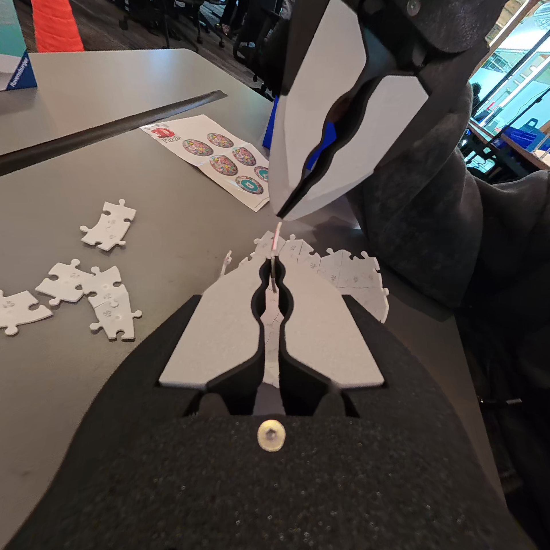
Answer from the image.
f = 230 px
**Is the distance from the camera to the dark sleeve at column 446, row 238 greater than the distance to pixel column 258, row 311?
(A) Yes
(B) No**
A

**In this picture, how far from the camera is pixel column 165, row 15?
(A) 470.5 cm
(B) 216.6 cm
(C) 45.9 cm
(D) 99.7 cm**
B

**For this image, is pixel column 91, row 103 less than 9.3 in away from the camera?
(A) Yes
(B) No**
B

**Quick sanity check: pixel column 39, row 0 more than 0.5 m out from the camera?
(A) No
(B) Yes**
B

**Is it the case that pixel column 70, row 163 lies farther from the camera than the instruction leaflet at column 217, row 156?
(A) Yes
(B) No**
B

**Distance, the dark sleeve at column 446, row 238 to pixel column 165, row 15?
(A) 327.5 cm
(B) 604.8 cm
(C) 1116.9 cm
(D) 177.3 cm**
A

